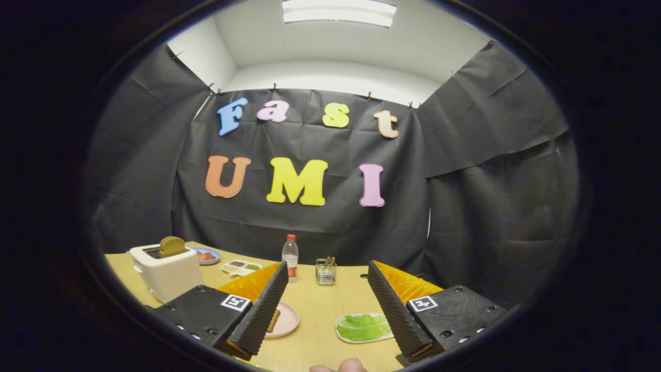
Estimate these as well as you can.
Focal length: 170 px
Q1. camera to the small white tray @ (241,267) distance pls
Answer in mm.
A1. 561 millimetres

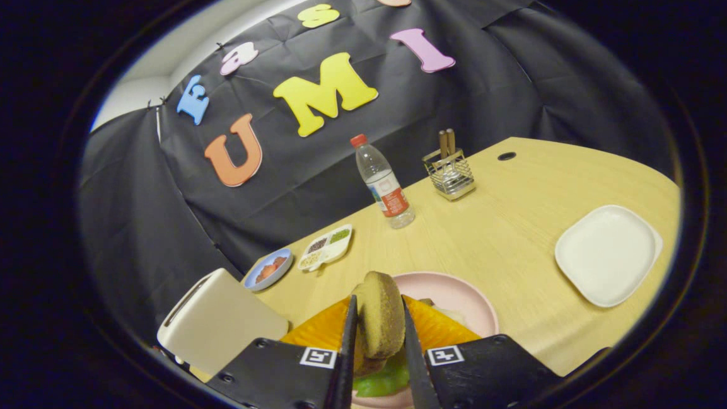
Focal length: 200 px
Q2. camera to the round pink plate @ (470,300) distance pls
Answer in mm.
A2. 158 millimetres

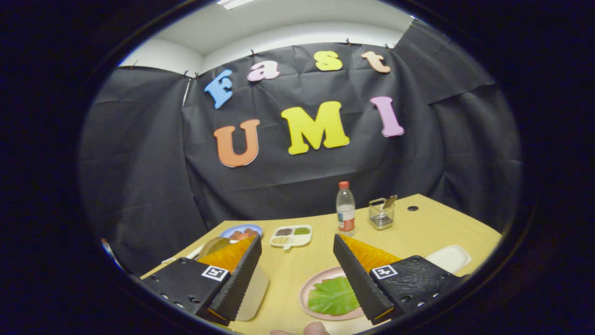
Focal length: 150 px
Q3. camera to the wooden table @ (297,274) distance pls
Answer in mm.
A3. 314 millimetres

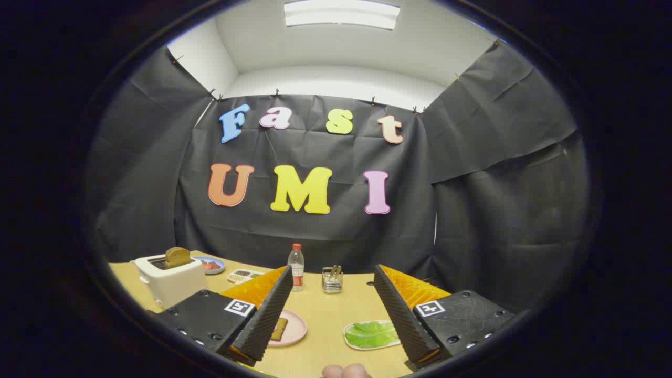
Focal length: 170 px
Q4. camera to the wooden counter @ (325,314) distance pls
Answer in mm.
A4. 375 millimetres

